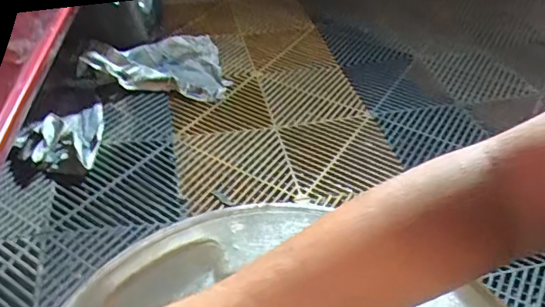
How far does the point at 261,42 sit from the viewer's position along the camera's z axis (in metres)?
1.116

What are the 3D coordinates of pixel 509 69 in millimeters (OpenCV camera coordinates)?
(509, -180, 1048)

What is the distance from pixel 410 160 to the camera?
0.869 metres

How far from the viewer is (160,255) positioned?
0.352 m

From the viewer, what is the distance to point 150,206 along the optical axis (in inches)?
30.09

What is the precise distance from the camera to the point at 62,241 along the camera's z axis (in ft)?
2.271

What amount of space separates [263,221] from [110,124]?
0.596m

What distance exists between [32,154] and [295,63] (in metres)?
0.529

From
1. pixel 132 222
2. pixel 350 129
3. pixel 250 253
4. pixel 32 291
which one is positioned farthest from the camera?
pixel 350 129

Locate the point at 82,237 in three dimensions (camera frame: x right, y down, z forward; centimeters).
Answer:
(-27.4, 12.2, 70.2)

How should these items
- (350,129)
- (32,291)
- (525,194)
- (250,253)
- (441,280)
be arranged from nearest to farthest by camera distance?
(525,194), (441,280), (250,253), (32,291), (350,129)

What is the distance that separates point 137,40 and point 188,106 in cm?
19.0

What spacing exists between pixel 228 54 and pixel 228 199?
521 mm

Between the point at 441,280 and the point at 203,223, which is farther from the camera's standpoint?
the point at 203,223

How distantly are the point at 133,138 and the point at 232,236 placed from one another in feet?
1.765

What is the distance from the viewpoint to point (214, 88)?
991 millimetres

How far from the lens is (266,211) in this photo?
37.1 cm

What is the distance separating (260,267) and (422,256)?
0.306ft

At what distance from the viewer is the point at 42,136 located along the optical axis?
0.789 meters

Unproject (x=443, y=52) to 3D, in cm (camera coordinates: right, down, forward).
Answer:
(38.2, -22.5, 108.9)

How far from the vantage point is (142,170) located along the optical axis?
0.806 meters

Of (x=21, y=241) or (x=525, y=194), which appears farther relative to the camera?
(x=21, y=241)
